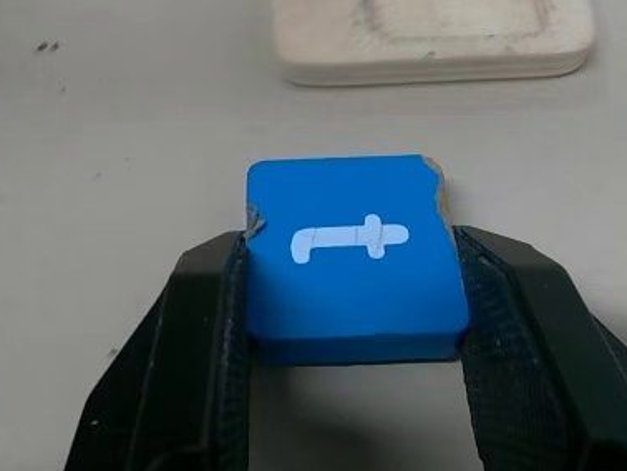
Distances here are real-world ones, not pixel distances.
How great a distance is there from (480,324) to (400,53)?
0.05m

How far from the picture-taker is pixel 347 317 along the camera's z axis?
0.287 ft

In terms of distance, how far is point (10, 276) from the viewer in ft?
0.33

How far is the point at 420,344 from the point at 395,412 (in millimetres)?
13

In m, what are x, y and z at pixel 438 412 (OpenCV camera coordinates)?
(0.018, 0.025, 0.096)

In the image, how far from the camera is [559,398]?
0.06 metres

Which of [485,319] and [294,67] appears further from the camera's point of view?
[294,67]

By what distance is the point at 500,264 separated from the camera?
8.2cm

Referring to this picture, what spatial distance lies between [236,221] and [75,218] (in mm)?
26

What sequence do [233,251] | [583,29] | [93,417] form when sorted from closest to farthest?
[93,417], [233,251], [583,29]

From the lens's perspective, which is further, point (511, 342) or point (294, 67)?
point (294, 67)

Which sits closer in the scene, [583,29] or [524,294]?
[524,294]

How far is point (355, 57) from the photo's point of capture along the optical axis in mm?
113

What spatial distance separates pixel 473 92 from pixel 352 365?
5.3 centimetres

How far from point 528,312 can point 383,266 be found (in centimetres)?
2.4

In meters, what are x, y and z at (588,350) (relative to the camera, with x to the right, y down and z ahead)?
(0.028, 0.011, 0.068)

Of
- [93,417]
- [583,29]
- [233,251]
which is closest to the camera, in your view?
[93,417]

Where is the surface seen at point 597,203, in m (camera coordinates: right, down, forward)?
(0.046, -0.005, 0.109)

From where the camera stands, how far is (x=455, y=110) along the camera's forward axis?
0.378 ft

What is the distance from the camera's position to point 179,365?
0.218 ft

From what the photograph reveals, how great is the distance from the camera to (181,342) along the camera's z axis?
0.07 m

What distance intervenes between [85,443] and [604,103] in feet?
0.33

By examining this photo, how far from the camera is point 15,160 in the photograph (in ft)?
0.36
